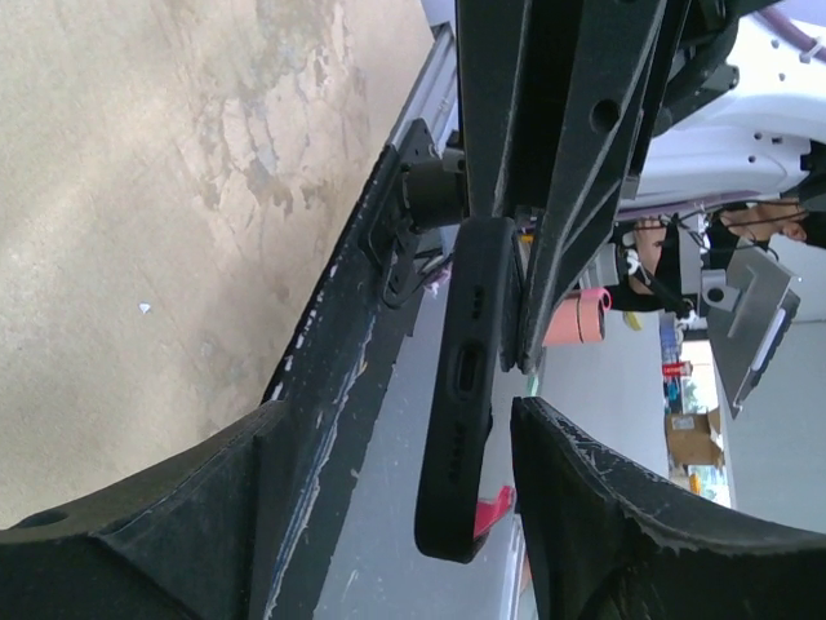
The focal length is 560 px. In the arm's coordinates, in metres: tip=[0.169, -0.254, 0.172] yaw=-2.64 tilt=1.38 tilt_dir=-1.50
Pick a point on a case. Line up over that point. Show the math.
Case: at (463, 388)
Going straight down, the gripper lands at: (27, 425)
Error right in the image ≈ -0.023 m, after correcting for the viewing angle (in raw pixels, the point is right of the landing spot)
Error up in the image ≈ 0.001 m
Image right, in the arm's axes = (cos(yaw), sin(yaw)) = (cos(-2.64), sin(-2.64)) = (-0.877, -0.481)
Image up, in the arm's axes = (-sin(yaw), cos(yaw)) = (0.481, -0.877)
Move = error right * image right + error up * image up = -0.023 * (-0.877, -0.481) + 0.001 * (0.481, -0.877) = (0.021, 0.010) m
Target = tip + move = (0.169, -0.254) + (0.021, 0.010) = (0.190, -0.244) m
Distance to move = sqrt(0.021^2 + 0.010^2) = 0.023 m
Lined up to begin with (within 0.02 m)? 0.023 >= 0.02, so no
